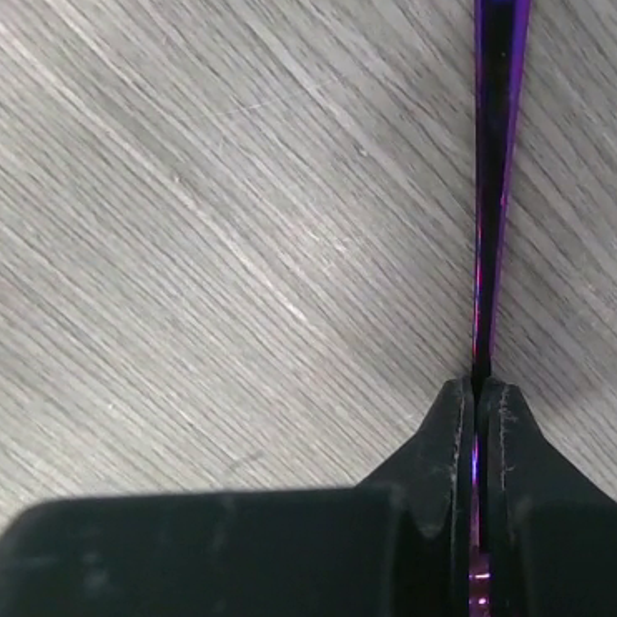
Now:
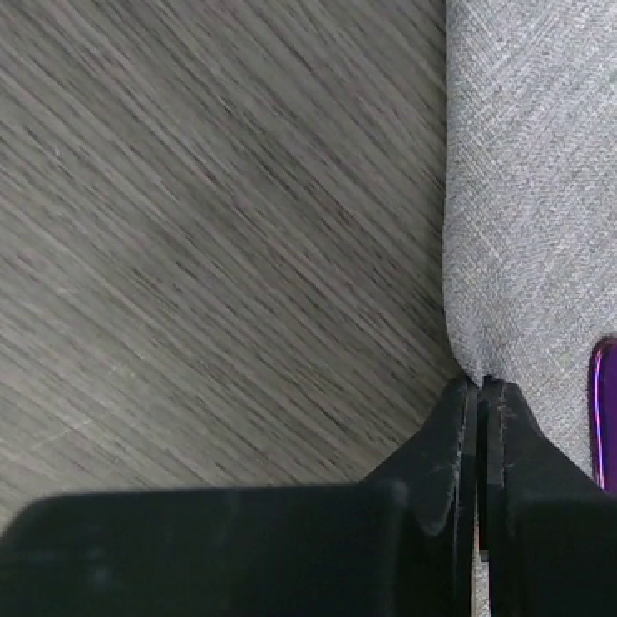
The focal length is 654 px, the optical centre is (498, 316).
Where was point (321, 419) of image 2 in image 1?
out of view
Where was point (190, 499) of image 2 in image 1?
on the gripper
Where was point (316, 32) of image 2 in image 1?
out of view
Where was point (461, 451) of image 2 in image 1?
on the gripper
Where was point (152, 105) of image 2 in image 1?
out of view
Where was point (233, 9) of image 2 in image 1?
out of view
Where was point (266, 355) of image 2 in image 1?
out of view
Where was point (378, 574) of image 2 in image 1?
on the gripper
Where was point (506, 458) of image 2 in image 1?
on the gripper
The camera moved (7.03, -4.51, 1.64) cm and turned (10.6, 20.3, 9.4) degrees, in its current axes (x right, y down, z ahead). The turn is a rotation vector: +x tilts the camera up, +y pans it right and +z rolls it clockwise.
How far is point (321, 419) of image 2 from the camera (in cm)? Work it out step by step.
Match in image 1: out of view, so can't triangulate
Depth ≈ 14.1 cm
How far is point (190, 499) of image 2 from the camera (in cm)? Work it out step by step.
Match in image 1: it moves with the camera, so can't triangulate
Depth ≈ 3.4 cm
